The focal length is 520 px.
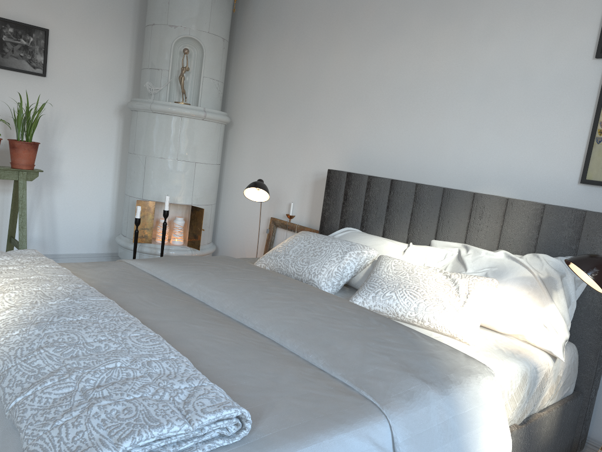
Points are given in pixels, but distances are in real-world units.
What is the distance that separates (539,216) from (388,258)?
682 mm

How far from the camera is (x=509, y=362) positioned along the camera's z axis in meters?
1.76

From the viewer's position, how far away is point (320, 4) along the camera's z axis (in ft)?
11.4

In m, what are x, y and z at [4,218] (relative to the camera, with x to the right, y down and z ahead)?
(-2.15, -0.12, 3.78)

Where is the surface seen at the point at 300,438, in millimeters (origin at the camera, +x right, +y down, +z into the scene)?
(-2, 427, 1096)

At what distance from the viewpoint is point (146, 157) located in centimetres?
378

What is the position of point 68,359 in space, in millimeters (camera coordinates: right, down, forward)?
(-514, 273, 1153)

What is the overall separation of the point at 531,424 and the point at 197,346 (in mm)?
1198

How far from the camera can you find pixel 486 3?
8.57ft

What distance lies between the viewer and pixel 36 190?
3.88m

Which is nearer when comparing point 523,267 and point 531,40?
point 523,267

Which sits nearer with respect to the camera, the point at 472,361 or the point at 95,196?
the point at 472,361

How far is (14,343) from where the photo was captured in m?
1.23

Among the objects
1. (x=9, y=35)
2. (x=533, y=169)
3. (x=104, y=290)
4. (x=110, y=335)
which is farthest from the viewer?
(x=9, y=35)

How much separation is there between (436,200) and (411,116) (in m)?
0.59

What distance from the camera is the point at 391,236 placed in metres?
2.84

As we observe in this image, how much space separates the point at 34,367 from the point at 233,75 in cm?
349

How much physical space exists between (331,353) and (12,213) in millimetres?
2885

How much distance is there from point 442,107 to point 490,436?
6.10 ft

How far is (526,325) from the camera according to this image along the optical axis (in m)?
1.96

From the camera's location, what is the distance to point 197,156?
3.83 metres

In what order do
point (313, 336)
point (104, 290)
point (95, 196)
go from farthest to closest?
1. point (95, 196)
2. point (104, 290)
3. point (313, 336)

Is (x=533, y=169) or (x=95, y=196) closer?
(x=533, y=169)
